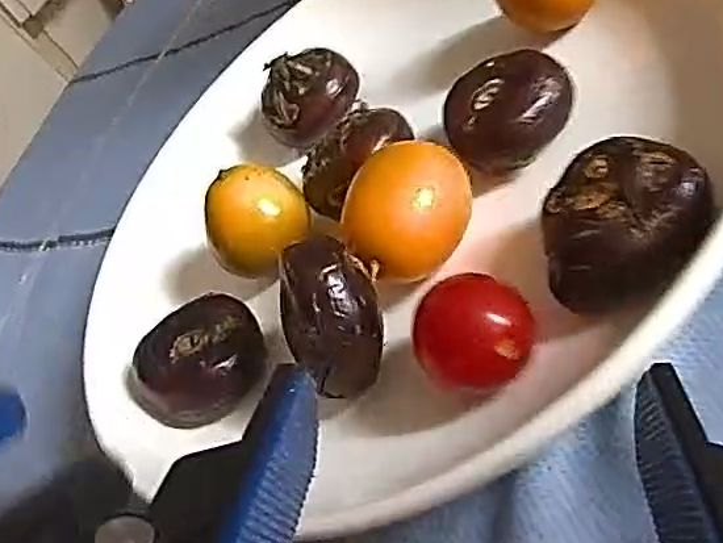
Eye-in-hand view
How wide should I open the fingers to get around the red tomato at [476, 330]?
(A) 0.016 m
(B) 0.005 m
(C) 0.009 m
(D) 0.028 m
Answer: D
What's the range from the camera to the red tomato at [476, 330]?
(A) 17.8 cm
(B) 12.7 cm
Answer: A
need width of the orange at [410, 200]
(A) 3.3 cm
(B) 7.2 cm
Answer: A
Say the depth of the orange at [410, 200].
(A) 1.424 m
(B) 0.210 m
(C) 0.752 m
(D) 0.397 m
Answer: B
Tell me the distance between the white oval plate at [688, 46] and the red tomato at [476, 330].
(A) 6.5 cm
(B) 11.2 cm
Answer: B
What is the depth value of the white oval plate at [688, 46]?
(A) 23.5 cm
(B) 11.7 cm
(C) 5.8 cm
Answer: A
